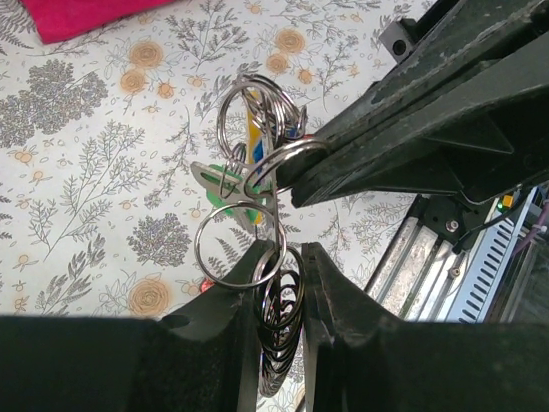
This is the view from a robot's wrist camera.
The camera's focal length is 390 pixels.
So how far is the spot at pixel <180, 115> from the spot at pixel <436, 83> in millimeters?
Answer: around 400 mm
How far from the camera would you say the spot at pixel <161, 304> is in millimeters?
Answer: around 391 mm
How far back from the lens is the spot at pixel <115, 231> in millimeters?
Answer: around 407 mm
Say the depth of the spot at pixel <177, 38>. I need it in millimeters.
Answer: around 486 mm
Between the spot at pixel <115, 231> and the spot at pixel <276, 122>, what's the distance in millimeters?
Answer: around 342 mm
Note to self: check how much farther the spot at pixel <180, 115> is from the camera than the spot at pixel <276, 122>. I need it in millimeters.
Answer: around 345 mm
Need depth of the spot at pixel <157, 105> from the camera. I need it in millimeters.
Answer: around 455 mm
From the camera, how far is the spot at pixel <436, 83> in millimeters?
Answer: around 91 mm
